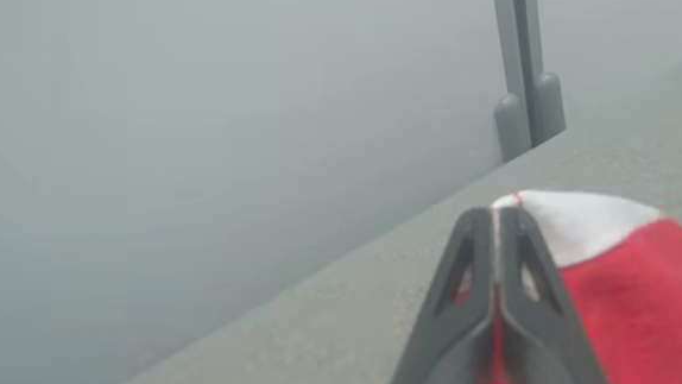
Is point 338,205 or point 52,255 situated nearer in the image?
point 52,255

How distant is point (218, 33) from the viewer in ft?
1.775

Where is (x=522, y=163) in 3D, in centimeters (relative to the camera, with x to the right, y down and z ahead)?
(12.9, -1.9, 41.6)

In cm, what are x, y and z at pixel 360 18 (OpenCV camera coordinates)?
(1.7, -17.0, 58.4)

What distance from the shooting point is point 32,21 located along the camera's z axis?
484 mm

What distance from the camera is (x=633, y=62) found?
77.7cm

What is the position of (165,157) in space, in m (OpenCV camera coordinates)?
(-0.152, -0.032, 0.581)

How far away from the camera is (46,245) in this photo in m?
0.580

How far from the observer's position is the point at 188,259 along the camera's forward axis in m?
0.645

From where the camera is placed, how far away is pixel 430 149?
2.303ft

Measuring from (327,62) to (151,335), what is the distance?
0.328m

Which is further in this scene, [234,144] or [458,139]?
[458,139]

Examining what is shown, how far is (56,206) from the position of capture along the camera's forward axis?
56.5 cm

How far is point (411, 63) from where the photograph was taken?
633mm

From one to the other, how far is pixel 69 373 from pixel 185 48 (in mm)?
339

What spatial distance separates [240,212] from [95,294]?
0.143m

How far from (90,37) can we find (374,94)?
25.8 centimetres

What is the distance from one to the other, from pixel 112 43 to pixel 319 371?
1.073 feet

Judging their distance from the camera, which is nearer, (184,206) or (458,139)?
(184,206)

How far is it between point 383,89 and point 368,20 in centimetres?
7.9

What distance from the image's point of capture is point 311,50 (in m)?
0.583
